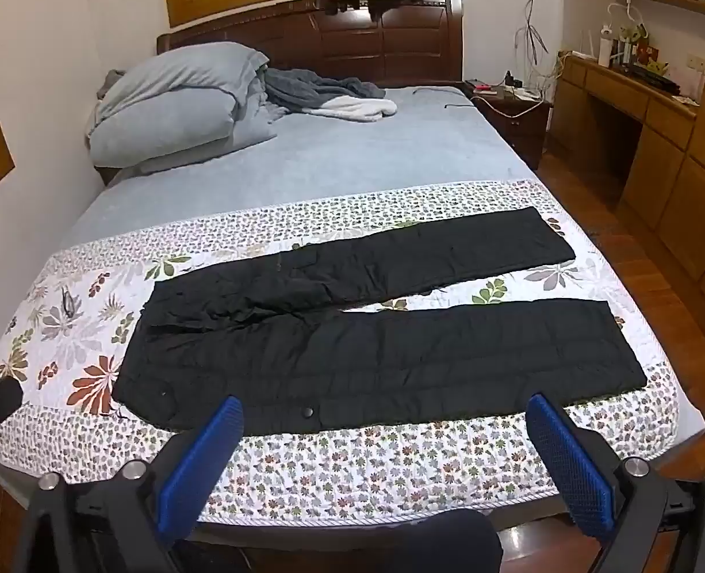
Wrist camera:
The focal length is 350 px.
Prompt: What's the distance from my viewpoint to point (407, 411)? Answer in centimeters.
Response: 49.3cm.

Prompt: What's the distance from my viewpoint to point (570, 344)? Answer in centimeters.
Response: 51.4cm.

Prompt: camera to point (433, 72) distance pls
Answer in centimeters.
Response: 174.7cm.

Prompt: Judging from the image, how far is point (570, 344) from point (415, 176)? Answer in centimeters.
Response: 67.5cm.

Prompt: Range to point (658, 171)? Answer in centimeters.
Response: 116.5cm.

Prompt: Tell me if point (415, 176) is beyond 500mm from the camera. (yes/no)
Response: Yes.

